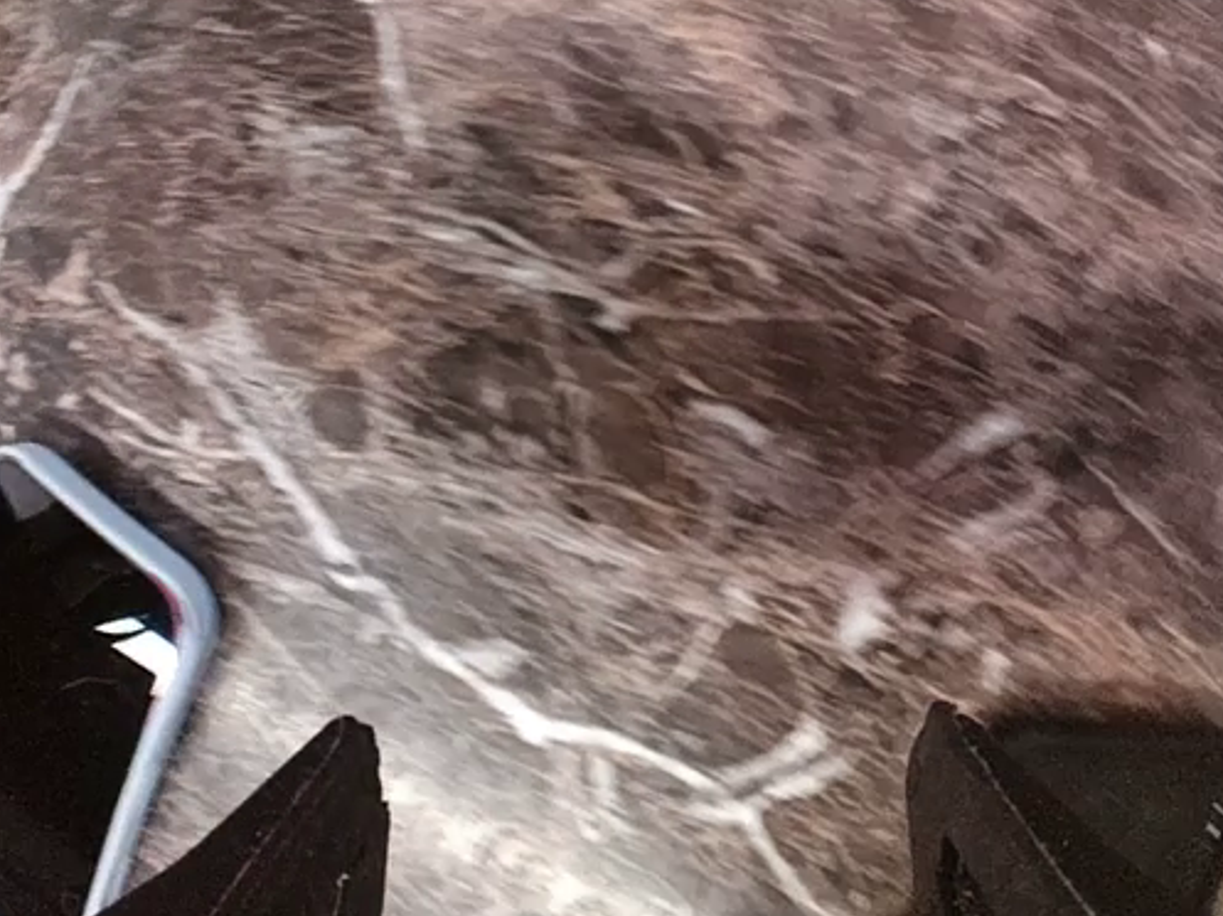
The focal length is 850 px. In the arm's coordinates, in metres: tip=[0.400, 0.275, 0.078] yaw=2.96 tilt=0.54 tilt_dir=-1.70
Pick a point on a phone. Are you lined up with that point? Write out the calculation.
Phone: at (65, 668)
Spot straight below the gripper: (660, 636)
Error right in the image ≈ -0.139 m
Error up in the image ≈ -0.018 m
Image right, in the arm's axes = (cos(yaw), sin(yaw)) = (cos(2.96), sin(2.96)) = (-0.984, 0.181)
Image up, in the arm's axes = (-sin(yaw), cos(yaw)) = (-0.181, -0.984)
Move = error right × image right + error up × image up = -0.139 × (-0.984, 0.181) + (-0.018) × (-0.181, -0.984) = (0.140, -0.007) m
New position = tip + move = (0.400, 0.275) + (0.140, -0.007) = (0.540, 0.268) m
Distance to move = √(0.140² + (-0.007)²) = 0.140 m
Lined up (within 0.02 m)? 0.140 ≥ 0.02, so no
